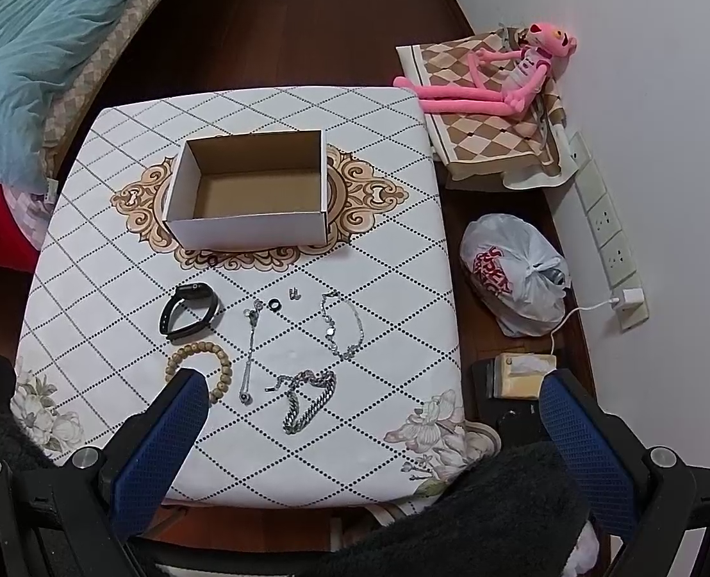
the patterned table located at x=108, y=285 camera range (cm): 43.1
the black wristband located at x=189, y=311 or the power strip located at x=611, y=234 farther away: power strip
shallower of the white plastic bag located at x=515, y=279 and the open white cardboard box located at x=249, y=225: open white cardboard box
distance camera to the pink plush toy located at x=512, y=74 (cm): 79.0
